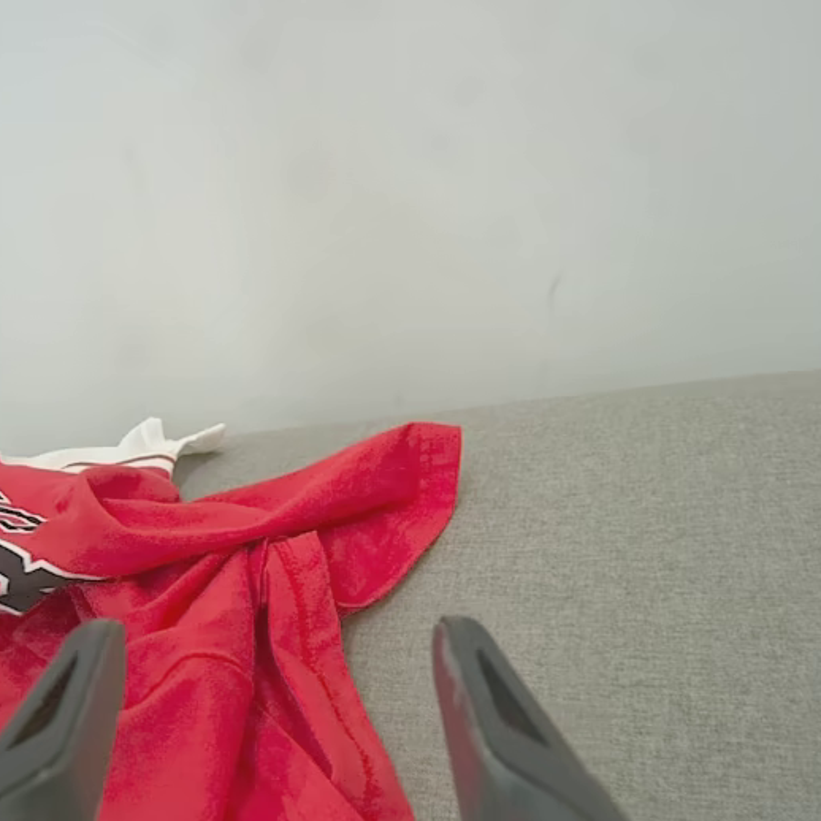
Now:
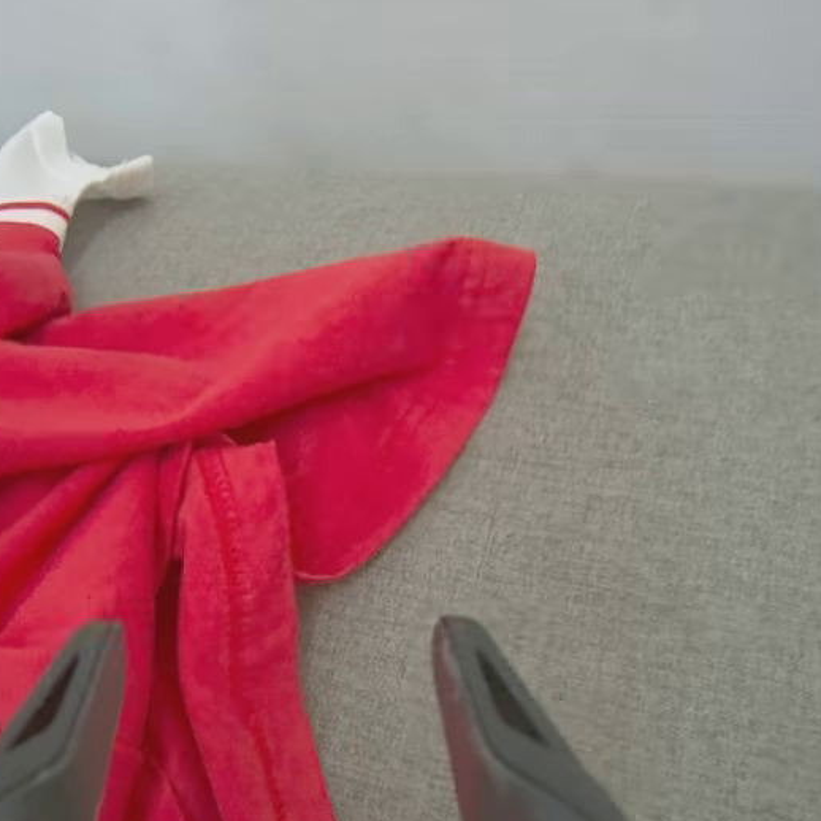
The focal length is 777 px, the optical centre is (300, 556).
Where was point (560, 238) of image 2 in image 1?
[490, 432]
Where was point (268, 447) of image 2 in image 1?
[313, 535]
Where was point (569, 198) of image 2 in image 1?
[496, 412]
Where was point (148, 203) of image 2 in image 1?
[222, 454]
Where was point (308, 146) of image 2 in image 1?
[329, 424]
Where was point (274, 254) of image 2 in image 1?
[310, 465]
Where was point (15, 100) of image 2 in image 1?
[119, 421]
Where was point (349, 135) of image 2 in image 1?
[357, 413]
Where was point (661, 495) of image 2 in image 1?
[561, 544]
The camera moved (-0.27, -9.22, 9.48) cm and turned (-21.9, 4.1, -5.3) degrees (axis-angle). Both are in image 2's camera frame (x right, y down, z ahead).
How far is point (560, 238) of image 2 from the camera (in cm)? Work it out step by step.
Match in image 1: (490, 432)
Lens distortion: small
Corrected for the turn = (490, 432) rotated by (21.9, -4.1, 5.3) degrees = (481, 115)
Disparity in y = 115 - 238 = -123 px
Pixels from centre = 115 - 556 = -441 px
Depth = (focal length * move down - pixels from centre * move ahead) / disparity = (777 * (-9.22) - (-441) * 9.48) / (-123) = (-7163.94 - (-4180.68)) / (-123) = -2983.26 / (-123) = 24.3 cm
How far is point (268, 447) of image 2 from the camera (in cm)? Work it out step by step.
Match in image 1: (313, 535)
Lens distortion: small
Corrected for the turn = (313, 535) rotated by (21.9, -4.1, 5.3) degrees = (272, 218)
Disparity in y = 218 - 447 = -229 px
Pixels from centre = 218 - 556 = -338 px
Depth = (focal length * move down - pixels from centre * move ahead) / disparity = (777 * (-9.22) - (-338) * 9.48) / (-229) = (-7163.94 - (-3204.24)) / (-229) = -3959.7 / (-229) = 17.3 cm
